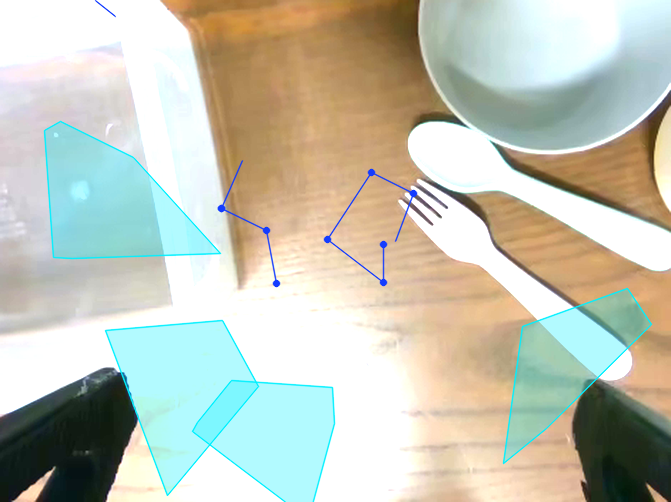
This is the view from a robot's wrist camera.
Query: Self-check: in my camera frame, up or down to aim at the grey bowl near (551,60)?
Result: Up, in its own frame.
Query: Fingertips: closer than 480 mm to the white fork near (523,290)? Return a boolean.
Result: true
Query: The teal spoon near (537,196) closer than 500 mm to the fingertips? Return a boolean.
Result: true
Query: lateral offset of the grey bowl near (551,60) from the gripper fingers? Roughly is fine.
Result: Close to 109 mm to the right.
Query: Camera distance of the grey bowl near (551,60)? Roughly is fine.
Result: The grey bowl near (551,60) sits about 248 mm away.
